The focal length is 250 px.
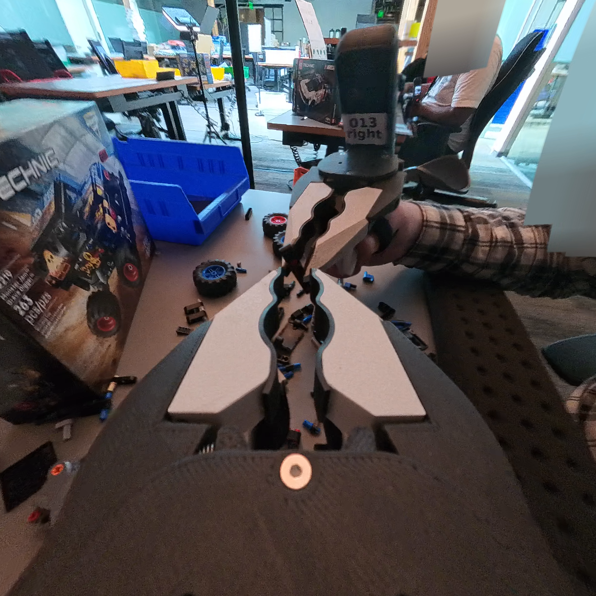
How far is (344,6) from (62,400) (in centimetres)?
667.5

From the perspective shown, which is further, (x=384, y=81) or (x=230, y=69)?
(x=230, y=69)

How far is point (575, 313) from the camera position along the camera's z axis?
4.368 feet

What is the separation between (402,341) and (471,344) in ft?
0.75

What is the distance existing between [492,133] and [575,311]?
154.16 inches

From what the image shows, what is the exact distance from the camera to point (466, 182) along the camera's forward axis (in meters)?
0.42

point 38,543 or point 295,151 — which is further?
point 295,151

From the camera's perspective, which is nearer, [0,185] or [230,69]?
[0,185]

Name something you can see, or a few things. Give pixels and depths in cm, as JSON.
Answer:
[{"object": "blue-hubbed wheel", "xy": [214, 277], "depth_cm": 33.1}, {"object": "blue bin", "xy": [180, 190], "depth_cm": 34.0}]

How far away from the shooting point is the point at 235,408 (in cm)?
6.5

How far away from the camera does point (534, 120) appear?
318.5 centimetres

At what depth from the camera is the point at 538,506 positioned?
6.52 inches

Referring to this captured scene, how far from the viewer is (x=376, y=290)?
34.8cm

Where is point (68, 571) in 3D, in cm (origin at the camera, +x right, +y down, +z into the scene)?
(-3.5, 4.2, 3.8)

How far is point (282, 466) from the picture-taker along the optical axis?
5.1 centimetres

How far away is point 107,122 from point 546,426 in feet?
10.69

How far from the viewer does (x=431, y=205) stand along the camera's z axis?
11.58 inches

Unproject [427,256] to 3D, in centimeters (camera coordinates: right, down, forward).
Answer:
(15.4, -5.0, 29.7)
